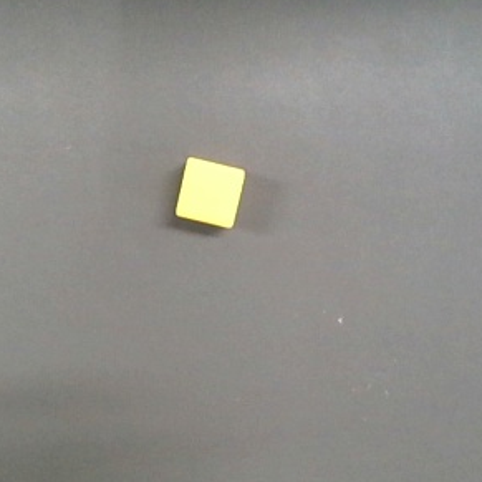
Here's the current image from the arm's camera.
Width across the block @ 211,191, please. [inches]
1.9 in wide.
